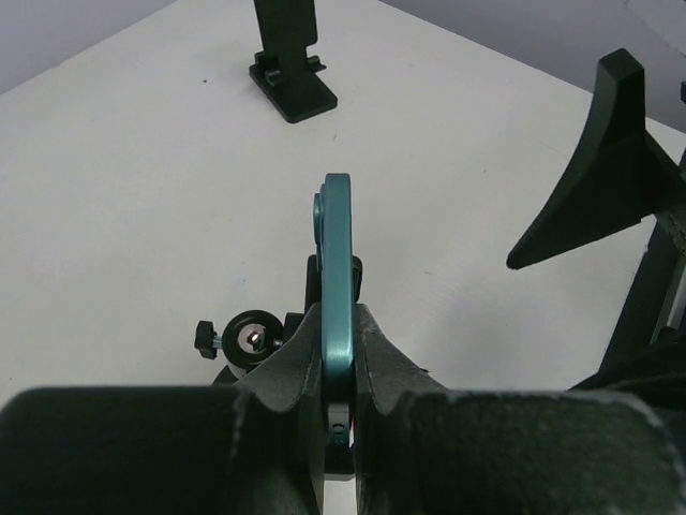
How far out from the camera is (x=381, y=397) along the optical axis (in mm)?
70

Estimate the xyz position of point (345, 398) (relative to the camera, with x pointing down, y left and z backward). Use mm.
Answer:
(33, 0, -105)

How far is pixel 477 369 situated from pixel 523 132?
0.31 metres

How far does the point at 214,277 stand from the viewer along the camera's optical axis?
0.39m

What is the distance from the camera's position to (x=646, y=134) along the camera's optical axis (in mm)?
200

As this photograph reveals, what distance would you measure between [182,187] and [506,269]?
1.112 feet

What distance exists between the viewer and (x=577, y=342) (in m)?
0.38

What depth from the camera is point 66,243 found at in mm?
397

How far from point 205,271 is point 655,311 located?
42.8 cm

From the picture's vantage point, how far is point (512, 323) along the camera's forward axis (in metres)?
0.38

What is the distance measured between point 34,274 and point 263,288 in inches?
8.20

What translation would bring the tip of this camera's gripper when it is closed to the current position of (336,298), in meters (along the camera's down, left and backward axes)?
(-0.008, 0.001, 0.038)

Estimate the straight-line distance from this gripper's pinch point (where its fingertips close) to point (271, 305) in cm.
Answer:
23.8

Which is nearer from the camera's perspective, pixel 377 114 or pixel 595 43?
pixel 377 114

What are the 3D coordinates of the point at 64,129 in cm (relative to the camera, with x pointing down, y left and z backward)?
(-15.2, 31.6, -46.8)

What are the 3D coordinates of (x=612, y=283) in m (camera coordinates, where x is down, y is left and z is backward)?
(0.019, -0.262, -0.409)

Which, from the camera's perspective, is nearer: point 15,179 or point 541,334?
point 541,334

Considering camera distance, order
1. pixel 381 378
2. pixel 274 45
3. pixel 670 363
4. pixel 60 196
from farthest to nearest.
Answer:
1. pixel 274 45
2. pixel 60 196
3. pixel 670 363
4. pixel 381 378

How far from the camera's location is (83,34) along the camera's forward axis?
52.8 cm

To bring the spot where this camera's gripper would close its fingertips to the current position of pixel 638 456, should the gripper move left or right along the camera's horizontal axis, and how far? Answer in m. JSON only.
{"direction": "right", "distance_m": 0.023}

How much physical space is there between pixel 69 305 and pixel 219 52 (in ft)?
1.23

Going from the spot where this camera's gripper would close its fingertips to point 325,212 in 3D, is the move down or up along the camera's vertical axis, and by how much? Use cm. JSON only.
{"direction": "up", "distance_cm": 3.2}

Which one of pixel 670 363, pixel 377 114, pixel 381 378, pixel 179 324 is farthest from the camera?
pixel 377 114

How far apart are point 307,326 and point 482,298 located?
30.8 centimetres

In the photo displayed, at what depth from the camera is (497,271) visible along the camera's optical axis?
16.04 inches

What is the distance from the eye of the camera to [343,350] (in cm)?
10.4
